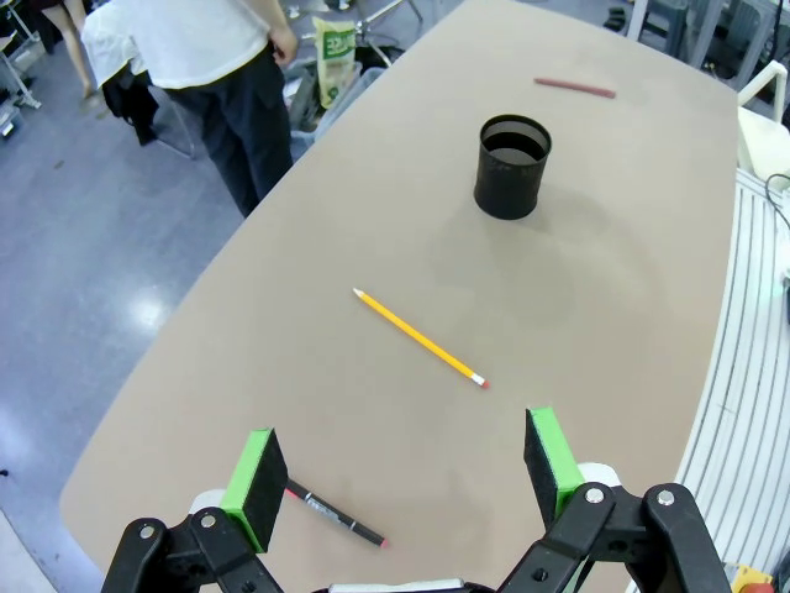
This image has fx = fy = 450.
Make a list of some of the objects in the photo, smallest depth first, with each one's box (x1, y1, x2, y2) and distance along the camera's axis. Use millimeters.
black marker: [286, 478, 389, 549], 413 mm
white chair: [738, 61, 790, 189], 832 mm
green and white bag: [312, 17, 356, 109], 1650 mm

